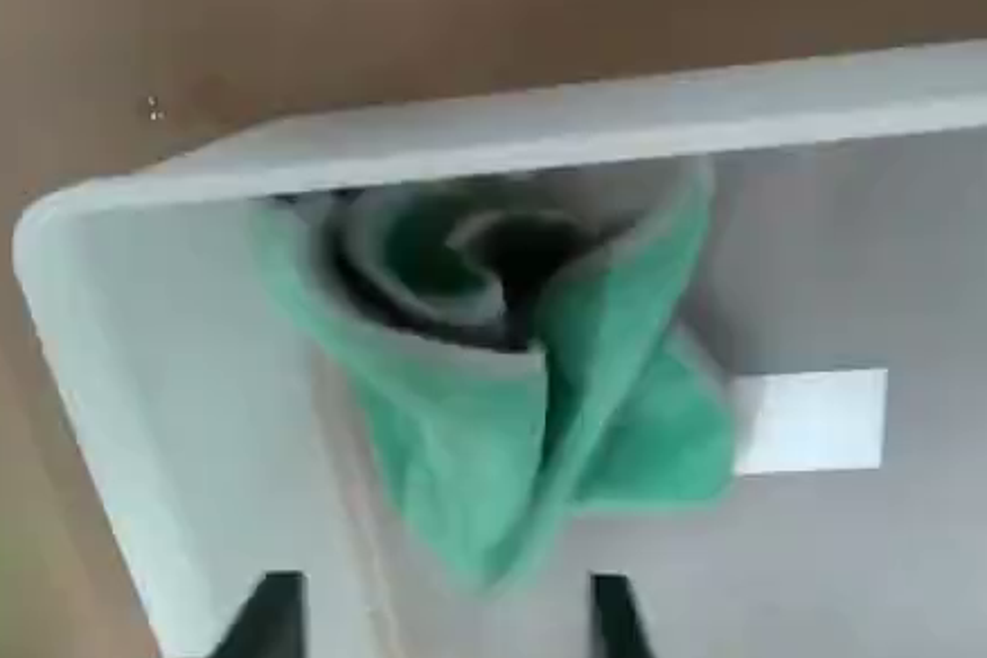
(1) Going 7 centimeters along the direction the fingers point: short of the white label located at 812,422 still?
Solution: yes
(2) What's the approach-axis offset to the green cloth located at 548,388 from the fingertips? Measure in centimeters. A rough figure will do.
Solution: 8
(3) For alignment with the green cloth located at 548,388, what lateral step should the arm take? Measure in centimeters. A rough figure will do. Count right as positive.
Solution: 2
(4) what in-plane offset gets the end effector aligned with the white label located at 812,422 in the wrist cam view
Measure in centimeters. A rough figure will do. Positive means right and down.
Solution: 10, -1
